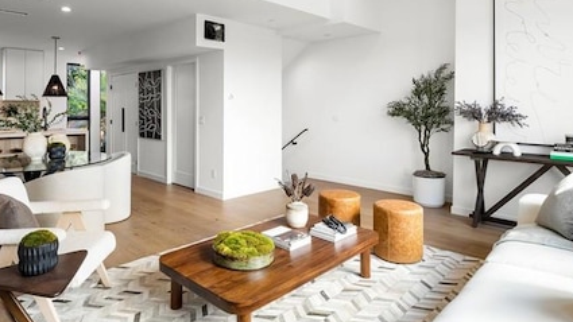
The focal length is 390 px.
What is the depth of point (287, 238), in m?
2.775
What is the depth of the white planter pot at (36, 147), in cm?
414.1
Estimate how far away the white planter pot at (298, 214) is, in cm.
312.1
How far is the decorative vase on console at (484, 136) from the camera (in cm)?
457.8
